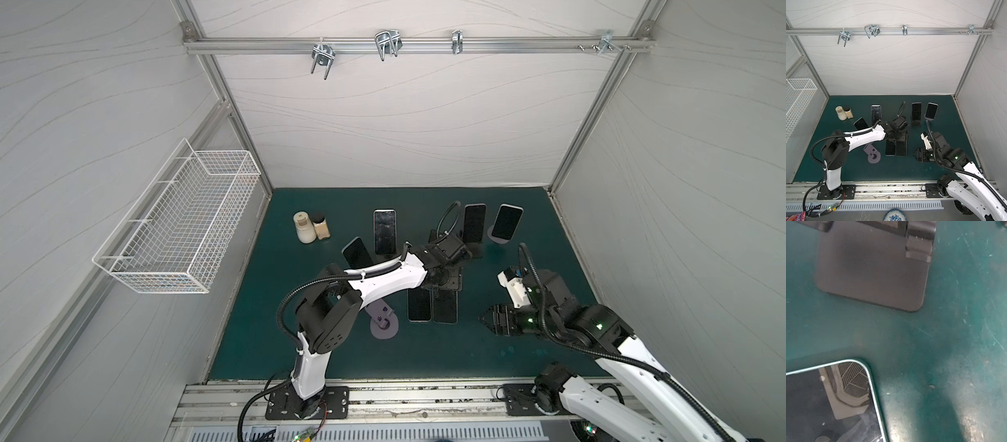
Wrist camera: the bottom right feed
**So how far away from us is the flat phone located at (819, 440) in this picture? A rough figure will do. Don't use digits.**
One hundred sixty millimetres

**I want to know how far the empty black stand located at (873, 253) is from the camera. A rough figure will do. Don't use digits.**
One hundred fifty-nine millimetres

**How far is the flat phone located at (819, 440) from the empty black stand located at (873, 253)? A rough figure will do. Don't use digits.**
One hundred twenty-seven millimetres

**In this image, is the spot at (981, 434) over 370 millimetres away from the camera? (Y/N)**
N

**what is distance of the spot at (908, 383) to the camera
A rough figure will do. Don't use digits.**
One hundred sixty-two millimetres

